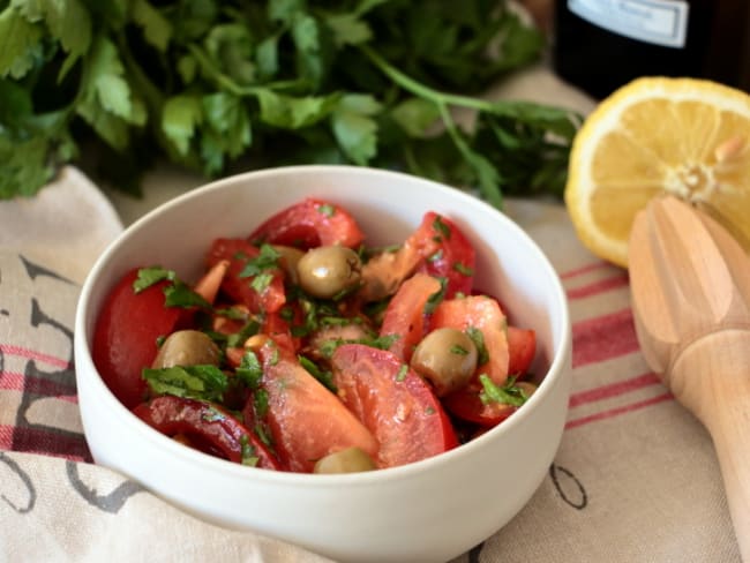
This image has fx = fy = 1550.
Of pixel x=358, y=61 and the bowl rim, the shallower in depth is the bowl rim.
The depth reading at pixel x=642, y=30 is 623 millimetres.
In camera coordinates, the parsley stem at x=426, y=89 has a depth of 631 millimetres.
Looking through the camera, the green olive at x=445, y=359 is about 449 millimetres away.
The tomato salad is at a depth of 477 millimetres.
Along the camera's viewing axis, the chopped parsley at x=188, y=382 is 443 millimetres out.
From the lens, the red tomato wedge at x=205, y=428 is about 435 millimetres away.
